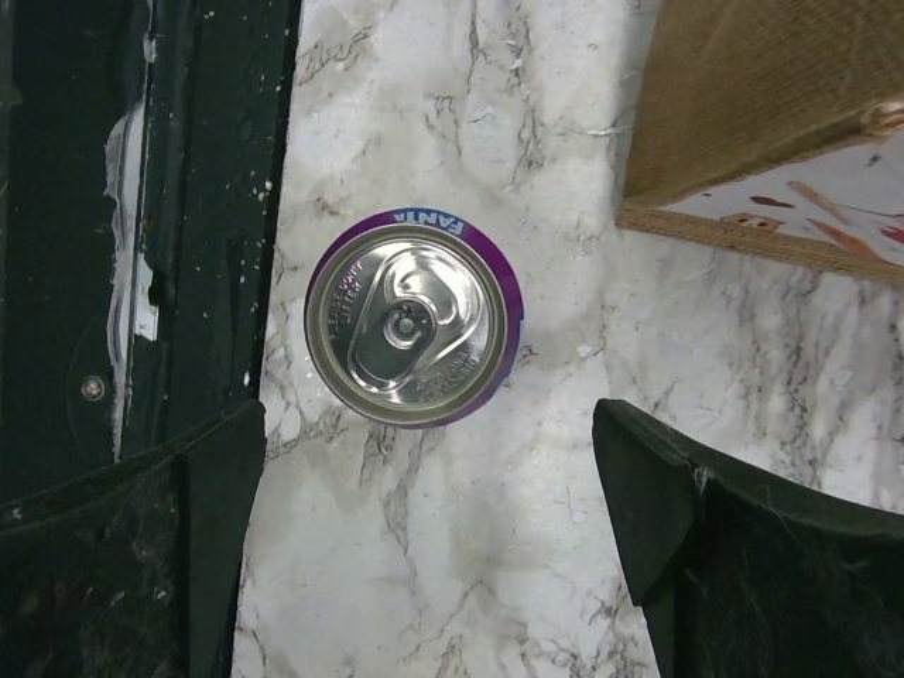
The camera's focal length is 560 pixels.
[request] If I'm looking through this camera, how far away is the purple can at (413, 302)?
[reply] 14.7 centimeters.
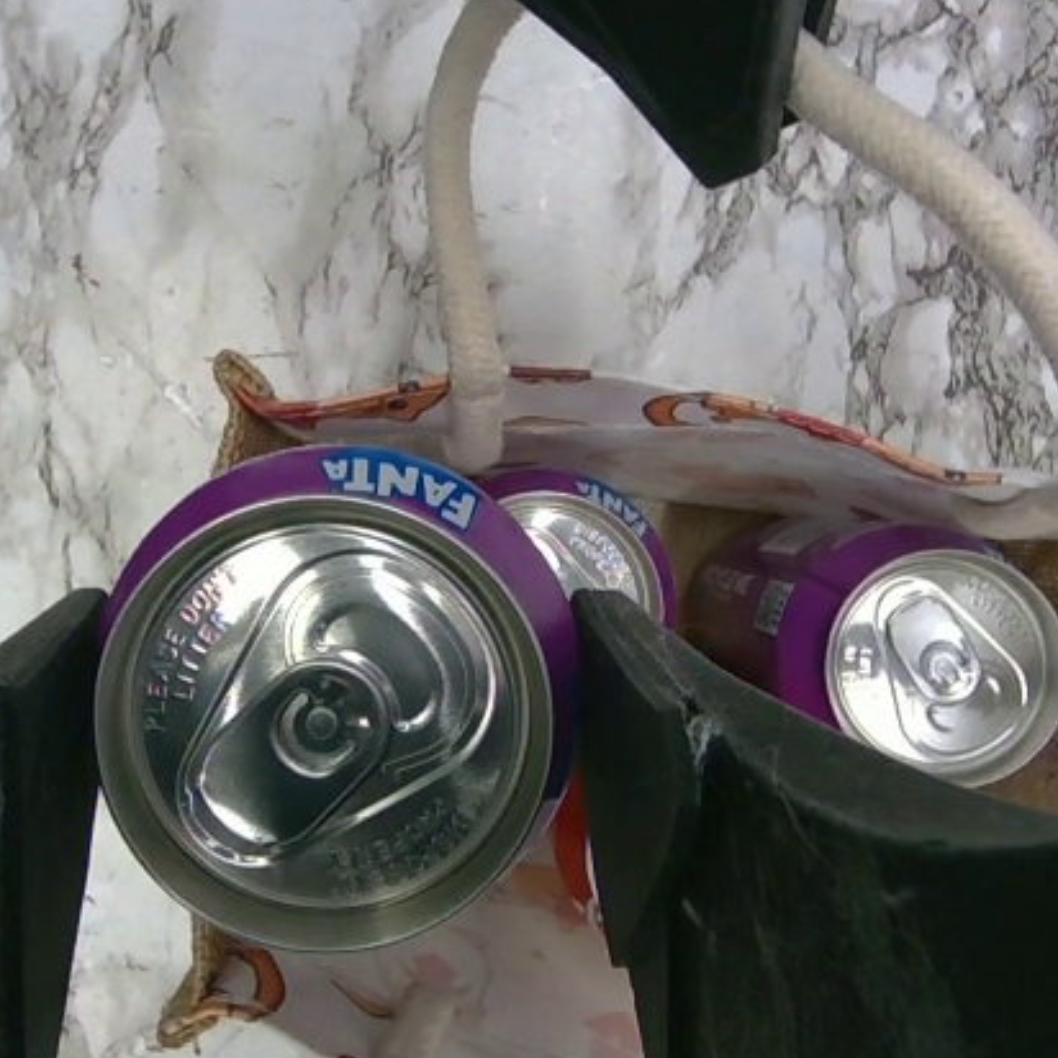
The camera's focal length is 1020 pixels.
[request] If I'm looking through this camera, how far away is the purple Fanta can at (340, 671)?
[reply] 11.7 centimeters.
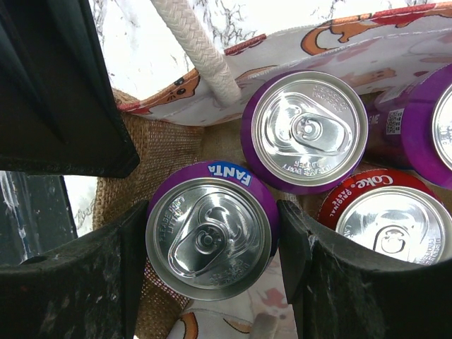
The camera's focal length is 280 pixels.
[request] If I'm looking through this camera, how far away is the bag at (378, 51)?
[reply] 13.5 centimeters.
